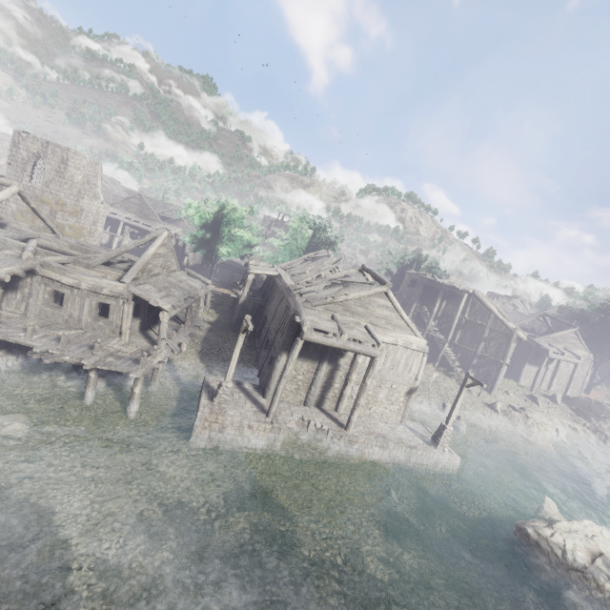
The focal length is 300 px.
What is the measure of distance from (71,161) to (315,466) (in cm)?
3325

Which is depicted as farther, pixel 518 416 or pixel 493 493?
pixel 518 416

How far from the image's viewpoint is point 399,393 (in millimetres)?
20344

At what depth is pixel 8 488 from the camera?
10.0 m

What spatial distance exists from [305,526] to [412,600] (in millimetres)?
4148

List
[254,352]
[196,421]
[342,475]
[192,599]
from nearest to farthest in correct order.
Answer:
[192,599] < [196,421] < [342,475] < [254,352]

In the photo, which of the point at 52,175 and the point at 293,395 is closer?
the point at 293,395

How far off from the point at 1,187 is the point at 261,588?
4096cm

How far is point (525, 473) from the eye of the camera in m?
20.8

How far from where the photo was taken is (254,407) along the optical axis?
16312 mm

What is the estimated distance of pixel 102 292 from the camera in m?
16.3

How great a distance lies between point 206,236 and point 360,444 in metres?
28.6

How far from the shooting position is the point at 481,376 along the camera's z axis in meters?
31.1

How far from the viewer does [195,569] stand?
923 cm

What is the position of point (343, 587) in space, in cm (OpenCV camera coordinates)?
(127, 927, 1000)

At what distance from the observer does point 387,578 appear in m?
10.8

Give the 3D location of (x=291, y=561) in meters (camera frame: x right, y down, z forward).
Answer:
(-0.47, 8.72, 10.35)

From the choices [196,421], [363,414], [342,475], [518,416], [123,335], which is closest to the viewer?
[196,421]

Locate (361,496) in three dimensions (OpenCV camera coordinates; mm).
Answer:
(2677, 9022, 14398)

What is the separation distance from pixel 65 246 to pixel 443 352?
112 feet

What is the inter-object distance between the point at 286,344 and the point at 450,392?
19.7 m

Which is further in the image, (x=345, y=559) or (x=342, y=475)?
(x=342, y=475)

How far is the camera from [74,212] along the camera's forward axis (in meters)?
30.2
